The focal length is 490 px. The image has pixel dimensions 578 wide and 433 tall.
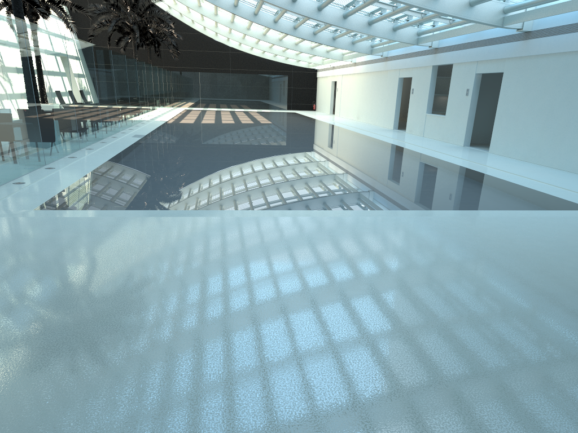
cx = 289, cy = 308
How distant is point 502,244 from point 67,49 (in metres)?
11.4

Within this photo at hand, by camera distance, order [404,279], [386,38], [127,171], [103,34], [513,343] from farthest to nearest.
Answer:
[103,34] → [386,38] → [127,171] → [404,279] → [513,343]

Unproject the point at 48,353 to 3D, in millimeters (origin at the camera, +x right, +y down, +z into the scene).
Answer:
(-1541, 291, 3157)

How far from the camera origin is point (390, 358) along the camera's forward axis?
323 centimetres

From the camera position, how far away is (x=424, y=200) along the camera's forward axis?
830 centimetres

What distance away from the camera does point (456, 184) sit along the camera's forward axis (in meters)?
9.93

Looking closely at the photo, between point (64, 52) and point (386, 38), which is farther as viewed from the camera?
point (386, 38)

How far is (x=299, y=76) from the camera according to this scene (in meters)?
41.1

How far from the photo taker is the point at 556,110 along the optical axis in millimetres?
12163

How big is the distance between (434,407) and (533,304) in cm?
197

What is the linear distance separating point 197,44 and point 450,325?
4210 centimetres

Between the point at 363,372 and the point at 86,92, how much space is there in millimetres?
13607

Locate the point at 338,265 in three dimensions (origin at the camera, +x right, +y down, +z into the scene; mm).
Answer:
(495, -428, 4930)

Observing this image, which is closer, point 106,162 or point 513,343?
point 513,343

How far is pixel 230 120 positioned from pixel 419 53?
35.0 feet

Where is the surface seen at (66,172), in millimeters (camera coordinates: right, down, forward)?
(-4385, -2676, 9692)

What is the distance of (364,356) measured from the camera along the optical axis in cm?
325

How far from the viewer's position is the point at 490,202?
8296 mm

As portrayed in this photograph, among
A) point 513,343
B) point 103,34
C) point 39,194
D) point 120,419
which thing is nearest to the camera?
point 120,419

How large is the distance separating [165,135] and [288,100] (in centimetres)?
2674

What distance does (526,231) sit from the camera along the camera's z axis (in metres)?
6.41

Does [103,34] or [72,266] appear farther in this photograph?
[103,34]

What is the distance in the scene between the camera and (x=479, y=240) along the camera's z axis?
5.94 m
